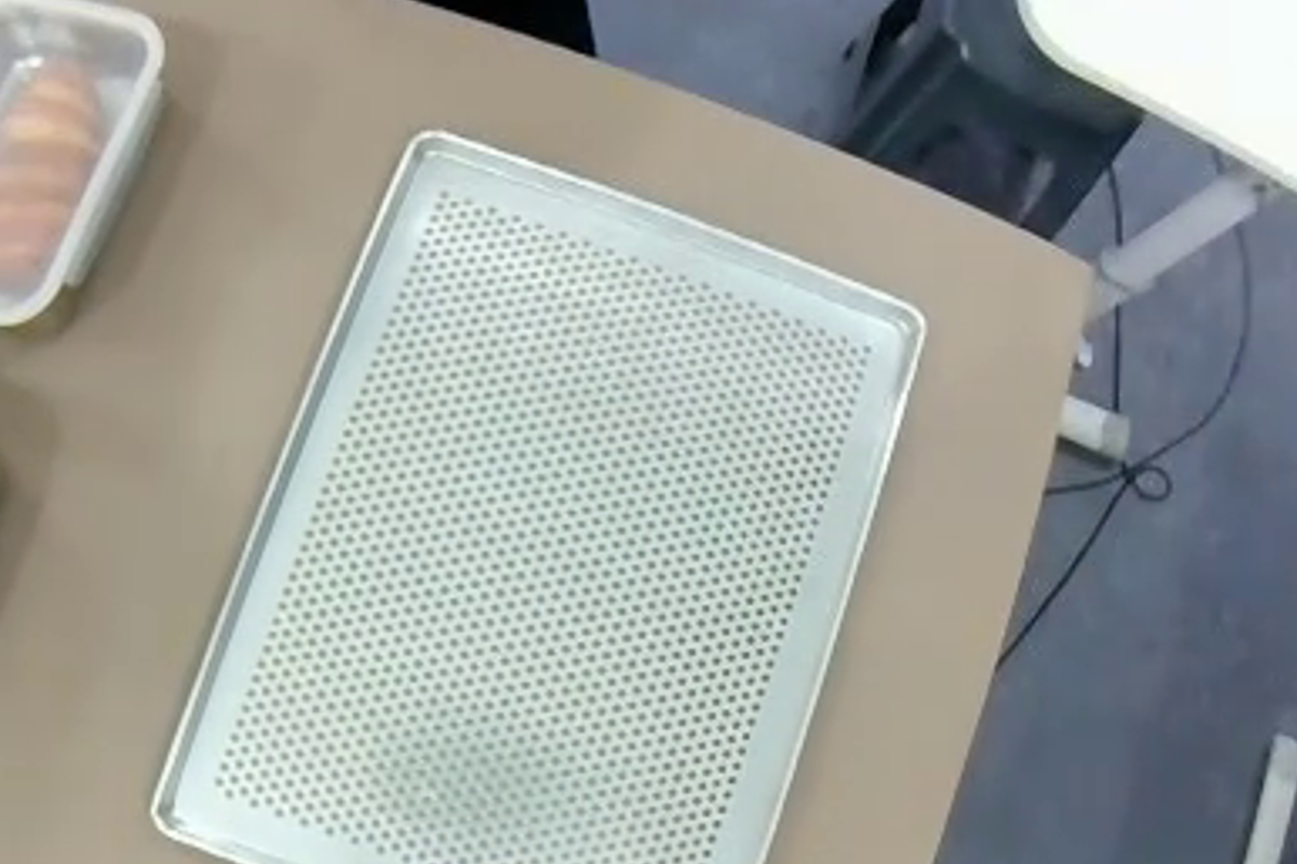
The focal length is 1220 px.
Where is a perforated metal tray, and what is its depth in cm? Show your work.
Pixel: (559, 593)
Edges: (277, 473), (824, 672)
Size in pixels = sqrt((824 - 277)**2 + (672 - 473)**2) = 582 px
Real size ~ 30.8 cm
Depth = focal length * real size / size in pixels = 1220 * 30.8 / 582 = 64.6 cm
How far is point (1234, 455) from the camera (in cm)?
163.7
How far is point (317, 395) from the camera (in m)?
0.633
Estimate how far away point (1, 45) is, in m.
0.618
